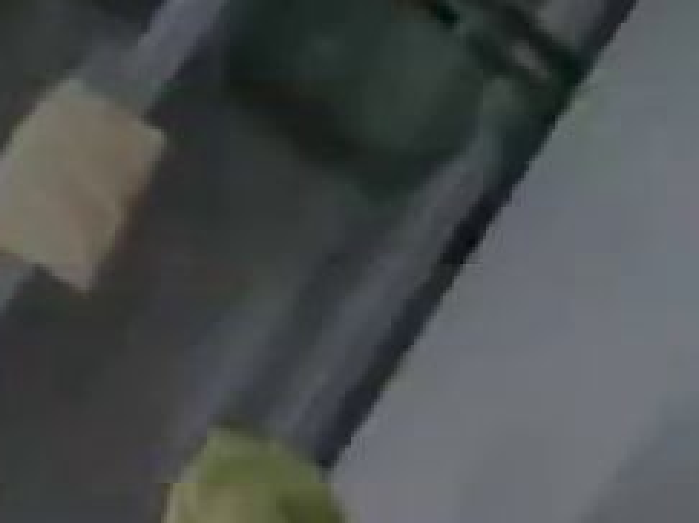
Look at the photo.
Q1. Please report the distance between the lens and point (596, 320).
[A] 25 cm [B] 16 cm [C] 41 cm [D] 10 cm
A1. [C]

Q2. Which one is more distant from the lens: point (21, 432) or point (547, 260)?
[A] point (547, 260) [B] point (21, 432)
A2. [B]

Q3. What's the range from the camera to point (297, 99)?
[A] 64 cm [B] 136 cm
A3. [B]

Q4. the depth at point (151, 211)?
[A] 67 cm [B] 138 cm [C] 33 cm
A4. [B]

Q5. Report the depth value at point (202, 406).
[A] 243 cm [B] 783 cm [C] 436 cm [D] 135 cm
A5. [D]

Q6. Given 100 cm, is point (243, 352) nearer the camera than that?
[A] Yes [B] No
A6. [B]

